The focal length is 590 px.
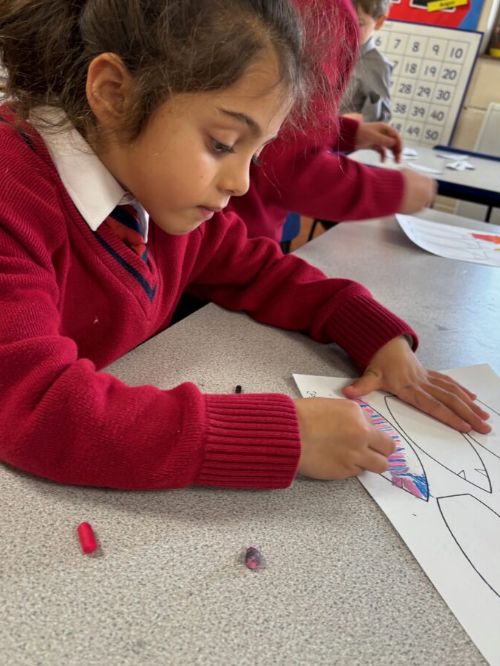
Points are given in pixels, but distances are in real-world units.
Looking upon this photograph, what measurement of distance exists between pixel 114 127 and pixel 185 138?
0.08 meters

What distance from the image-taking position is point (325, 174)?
1036mm

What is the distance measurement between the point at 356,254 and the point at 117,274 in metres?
0.60

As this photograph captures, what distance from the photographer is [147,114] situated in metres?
0.54

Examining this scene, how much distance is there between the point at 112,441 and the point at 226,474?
9 cm

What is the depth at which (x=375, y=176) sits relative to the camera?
1071 mm

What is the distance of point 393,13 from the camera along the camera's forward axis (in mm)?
3308

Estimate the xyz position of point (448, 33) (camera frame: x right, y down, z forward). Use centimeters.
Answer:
(106, -161, 316)

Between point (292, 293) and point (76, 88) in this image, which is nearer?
point (76, 88)

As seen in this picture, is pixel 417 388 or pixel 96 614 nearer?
pixel 96 614

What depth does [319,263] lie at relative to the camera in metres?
1.04

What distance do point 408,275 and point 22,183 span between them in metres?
0.72

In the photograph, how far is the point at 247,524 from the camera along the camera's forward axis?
1.51 feet

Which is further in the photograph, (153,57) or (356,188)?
(356,188)

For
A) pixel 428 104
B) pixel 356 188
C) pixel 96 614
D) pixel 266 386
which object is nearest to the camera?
pixel 96 614

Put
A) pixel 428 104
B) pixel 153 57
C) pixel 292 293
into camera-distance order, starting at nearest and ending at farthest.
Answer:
pixel 153 57, pixel 292 293, pixel 428 104

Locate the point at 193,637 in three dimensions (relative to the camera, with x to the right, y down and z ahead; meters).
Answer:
(-0.03, 0.19, 0.36)

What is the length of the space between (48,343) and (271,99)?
305 mm

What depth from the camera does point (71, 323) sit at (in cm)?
63

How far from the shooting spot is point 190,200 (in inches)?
22.9

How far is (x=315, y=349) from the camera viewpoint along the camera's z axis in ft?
2.47

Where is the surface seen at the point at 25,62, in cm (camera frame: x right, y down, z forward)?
(-23, -27, 59)

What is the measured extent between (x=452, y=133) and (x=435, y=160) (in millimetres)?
1511
